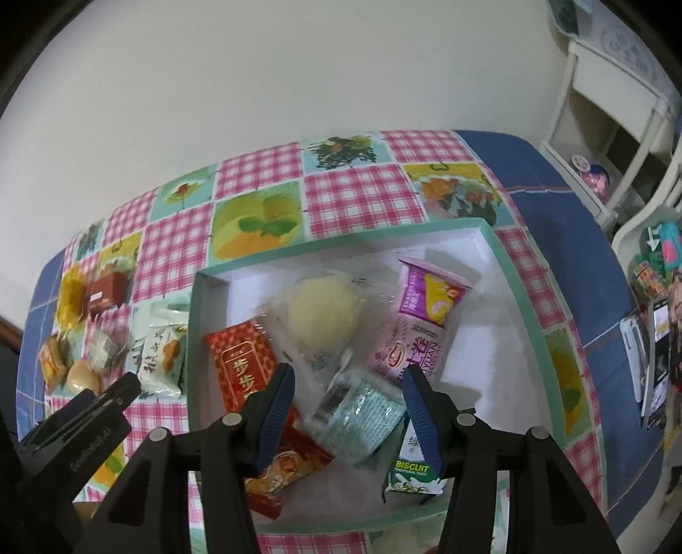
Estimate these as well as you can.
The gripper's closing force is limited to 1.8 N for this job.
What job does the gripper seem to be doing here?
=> Sorting or picking packaged snacks
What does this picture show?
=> It shows a robot gripper above a white tray of packaged items on a table with a checked, fruit-patterned cover.
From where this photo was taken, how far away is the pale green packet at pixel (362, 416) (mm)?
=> Approximately 161 mm.
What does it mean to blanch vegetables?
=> Boil briefly, then cool in iced water
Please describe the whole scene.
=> A dark two-fingered gripper hangs over a white tray with a green rim, which holds several wrapped items. The tray sits on a table with a pink checked and fruit-patterned cover, and more small items lie to its left. A pale wall is behind the table, and white shelving with assorted things is on the right.
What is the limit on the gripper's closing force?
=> The closing force is limited to 1.8 N.
